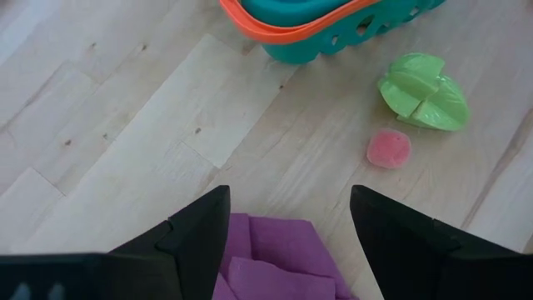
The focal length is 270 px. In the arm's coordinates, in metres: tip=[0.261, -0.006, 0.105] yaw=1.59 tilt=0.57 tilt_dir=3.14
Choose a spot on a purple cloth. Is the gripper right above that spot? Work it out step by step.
Purple cloth: pixel (265, 237)
Where the gripper would land: (280, 206)
Offset right in the image ≈ -0.012 m
Offset up in the image ≈ -0.022 m
Image right, in the arm's axes = (cos(yaw), sin(yaw)) = (cos(1.59), sin(1.59)) = (-0.019, 1.000)
Image up, in the arm's axes = (-sin(yaw), cos(yaw)) = (-1.000, -0.019)
Move = offset right * image right + offset up * image up = -0.012 * (-0.019, 1.000) + (-0.022) * (-1.000, -0.019) = (0.022, -0.012) m
Goal = tip + move = (0.261, -0.006) + (0.022, -0.012) = (0.283, -0.018) m
Distance to move = sqrt(0.022^2 + (-0.012)^2) = 0.025 m
Lined up (within 0.02 m)? 0.025 >= 0.02, so no
